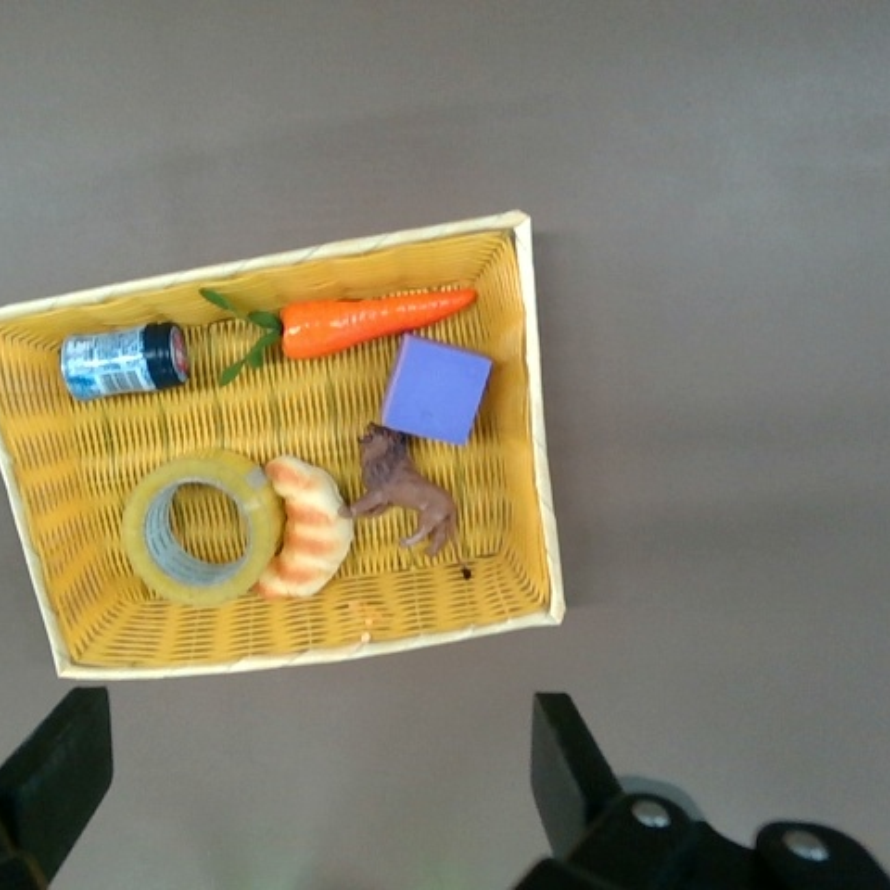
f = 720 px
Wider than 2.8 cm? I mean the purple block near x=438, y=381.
yes
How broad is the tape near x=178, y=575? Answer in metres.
0.117 m
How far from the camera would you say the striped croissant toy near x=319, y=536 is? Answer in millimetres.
540 mm
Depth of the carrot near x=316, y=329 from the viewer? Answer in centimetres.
50.5 cm
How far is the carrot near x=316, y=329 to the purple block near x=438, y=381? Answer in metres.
0.094 m
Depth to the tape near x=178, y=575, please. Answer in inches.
21.3 in
